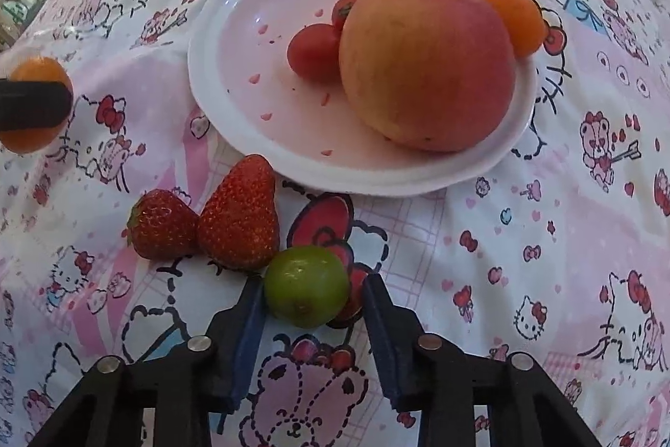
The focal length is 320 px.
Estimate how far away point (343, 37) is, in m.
0.118
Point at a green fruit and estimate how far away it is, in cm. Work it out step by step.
Position in the image: (305, 280)
Edge pixels: (268, 266), (344, 304)
Size in pixels = √((344 − 268)² + (304 − 266)²) = 85 px
True size ≈ 3.1 cm
Distance from the camera = focal length × true size / size in pixels = 320 × 3.1 / 85 = 11.7 cm
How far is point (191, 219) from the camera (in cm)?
13.1
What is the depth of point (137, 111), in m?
0.165
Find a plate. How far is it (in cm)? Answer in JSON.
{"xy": [302, 126], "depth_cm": 15.8}
